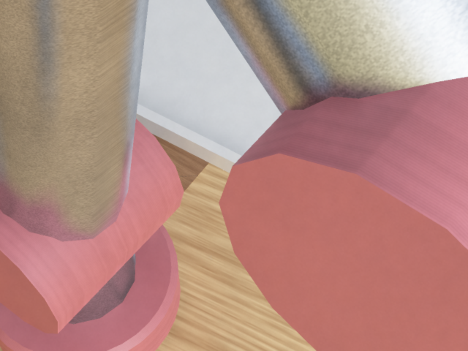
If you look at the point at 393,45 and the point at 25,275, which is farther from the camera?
the point at 25,275

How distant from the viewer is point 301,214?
0.721 feet

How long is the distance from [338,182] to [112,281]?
37.2 cm

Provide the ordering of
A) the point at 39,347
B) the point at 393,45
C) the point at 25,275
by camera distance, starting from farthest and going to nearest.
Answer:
the point at 39,347, the point at 25,275, the point at 393,45

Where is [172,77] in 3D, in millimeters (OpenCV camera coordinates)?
(-45, -72, 720)

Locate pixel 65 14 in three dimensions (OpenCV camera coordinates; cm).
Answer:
(-5.5, -5.3, 32.3)

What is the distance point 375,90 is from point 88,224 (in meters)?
0.292

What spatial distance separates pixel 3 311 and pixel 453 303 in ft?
1.385

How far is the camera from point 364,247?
8.33 inches

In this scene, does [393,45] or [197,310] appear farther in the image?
[197,310]

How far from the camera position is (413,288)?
21.0 cm

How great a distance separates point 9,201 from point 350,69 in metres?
0.287

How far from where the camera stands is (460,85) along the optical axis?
20.6cm

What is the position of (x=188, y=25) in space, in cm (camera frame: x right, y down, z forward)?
(-3.5, -11.5, 74.9)

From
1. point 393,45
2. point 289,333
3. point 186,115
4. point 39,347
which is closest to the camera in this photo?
point 393,45

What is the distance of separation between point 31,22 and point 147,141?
0.636 feet

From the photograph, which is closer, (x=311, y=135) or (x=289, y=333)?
(x=311, y=135)

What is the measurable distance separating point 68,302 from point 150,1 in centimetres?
33.1

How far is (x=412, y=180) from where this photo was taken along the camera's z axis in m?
0.192

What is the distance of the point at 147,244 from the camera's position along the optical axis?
0.605 m

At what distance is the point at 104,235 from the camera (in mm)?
502

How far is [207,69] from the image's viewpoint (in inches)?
28.51

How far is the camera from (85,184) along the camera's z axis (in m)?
0.440
